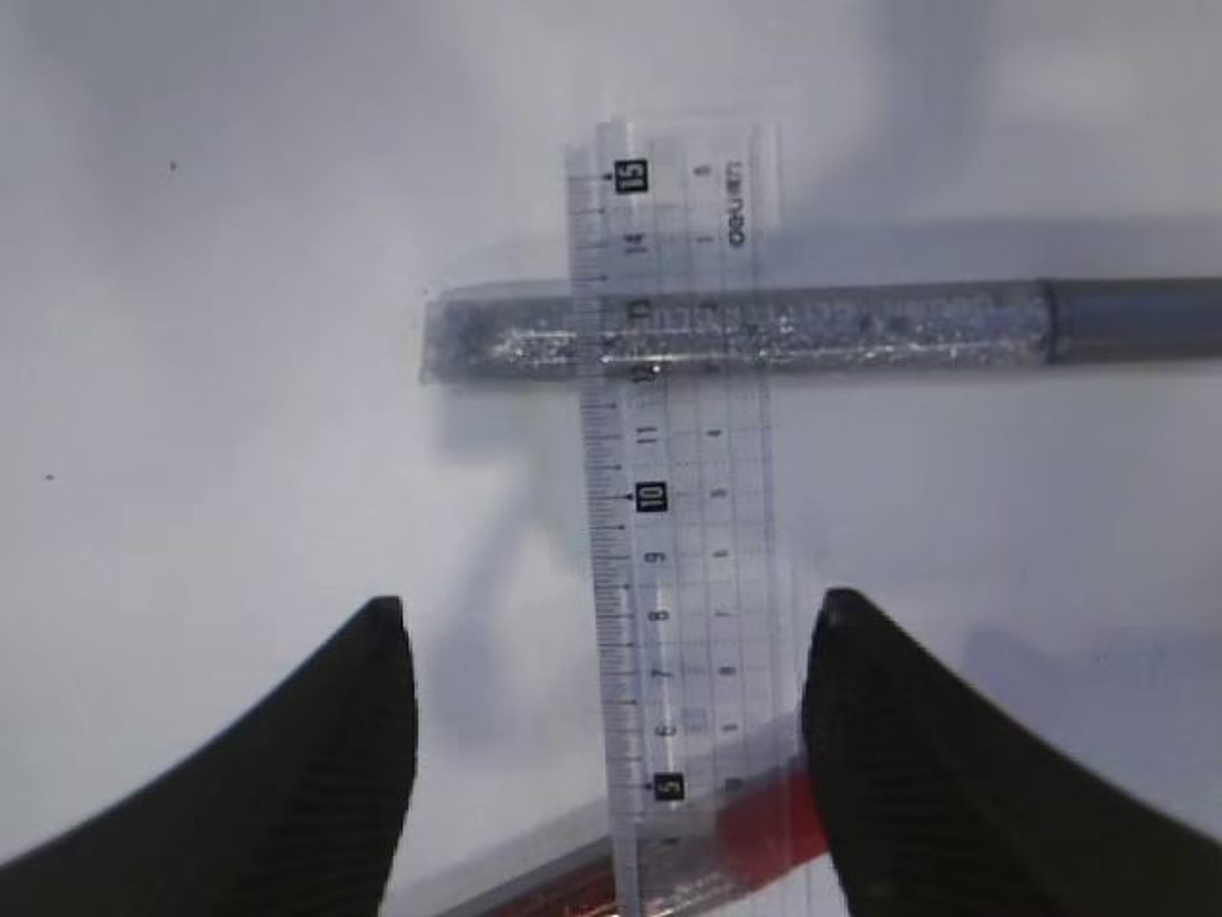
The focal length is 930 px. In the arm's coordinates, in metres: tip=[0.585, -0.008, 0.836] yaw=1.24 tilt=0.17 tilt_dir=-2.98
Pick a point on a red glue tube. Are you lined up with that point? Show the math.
Red glue tube: pixel (766, 831)
Going straight down, the gripper lands at: (620, 505)
Error right in the picture ≈ 0.026 m
Error up in the picture ≈ -0.055 m
Picture right, in the arm's axes = (cos(yaw), sin(yaw)) = (cos(1.24), sin(1.24)) = (0.325, 0.946)
Picture up, in the arm's axes = (-sin(yaw), cos(yaw)) = (-0.946, 0.325)
Move = error right × picture right + error up × picture up = 0.026 × (0.325, 0.946) + (-0.055) × (-0.946, 0.325) = (0.060, 0.007) m
Target = tip + move = (0.585, -0.008) + (0.060, 0.007) = (0.645, -0.001) m
Length of the move = √(0.060² + 0.007²) = 0.060 m
Lined up (within 0.02 m)? 0.060 ≥ 0.02, so no
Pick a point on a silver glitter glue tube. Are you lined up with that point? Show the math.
Silver glitter glue tube: pixel (802, 325)
Going straight down, the gripper lands at: (620, 505)
Error right in the picture ≈ 0.028 m
Error up in the picture ≈ 0.032 m
Picture right, in the arm's axes = (cos(yaw), sin(yaw)) = (cos(1.24), sin(1.24)) = (0.325, 0.946)
Picture up, in the arm's axes = (-sin(yaw), cos(yaw)) = (-0.946, 0.325)
Move = error right × picture right + error up × picture up = 0.028 × (0.325, 0.946) + 0.032 × (-0.946, 0.325) = (-0.021, 0.037) m
Target = tip + move = (0.585, -0.008) + (-0.021, 0.037) = (0.564, 0.029) m
Length of the move = √((-0.021)² + 0.037²) = 0.043 m
Lined up (within 0.02 m)? 0.043 ≥ 0.02, so no
